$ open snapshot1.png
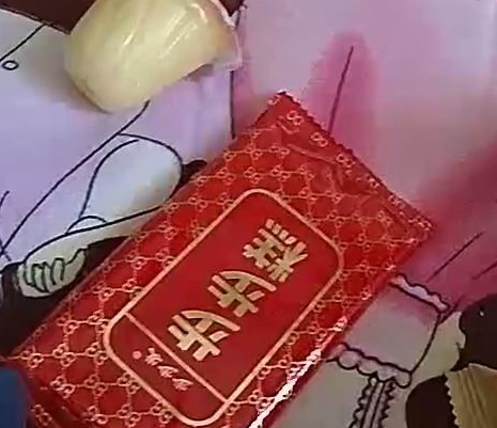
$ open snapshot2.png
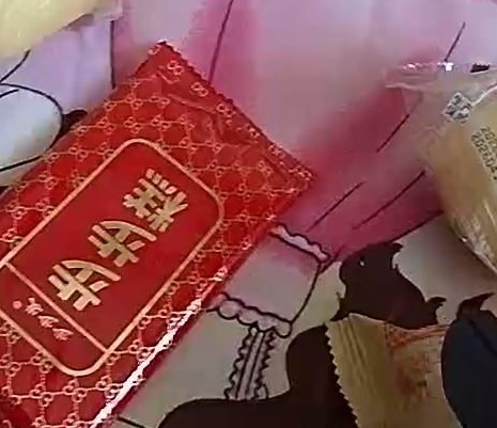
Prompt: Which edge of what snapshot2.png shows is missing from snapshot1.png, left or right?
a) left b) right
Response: b

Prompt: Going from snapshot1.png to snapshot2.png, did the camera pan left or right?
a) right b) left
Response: a

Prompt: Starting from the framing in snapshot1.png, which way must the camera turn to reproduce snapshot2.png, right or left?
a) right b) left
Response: a

